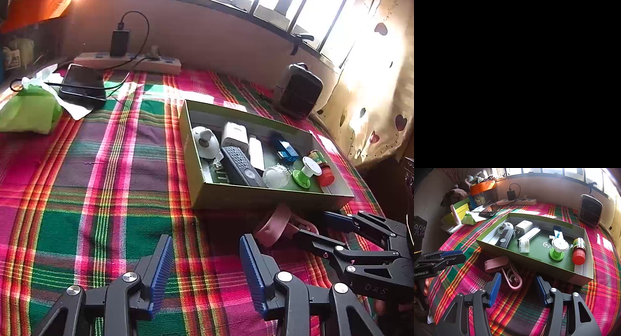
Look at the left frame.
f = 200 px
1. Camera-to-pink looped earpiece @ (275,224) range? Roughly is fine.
Its depth is about 16 cm.
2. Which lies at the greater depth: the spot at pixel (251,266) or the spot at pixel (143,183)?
The more distant is the spot at pixel (143,183).
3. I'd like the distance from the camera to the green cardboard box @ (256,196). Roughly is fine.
About 17 cm from the camera.
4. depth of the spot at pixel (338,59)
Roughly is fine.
About 56 cm from the camera.
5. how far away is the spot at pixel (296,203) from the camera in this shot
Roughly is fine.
20 cm from the camera.
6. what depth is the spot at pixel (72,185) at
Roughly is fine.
The spot at pixel (72,185) sits about 15 cm away.
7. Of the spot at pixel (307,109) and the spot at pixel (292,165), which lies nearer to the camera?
Pretty sure it's the spot at pixel (292,165).
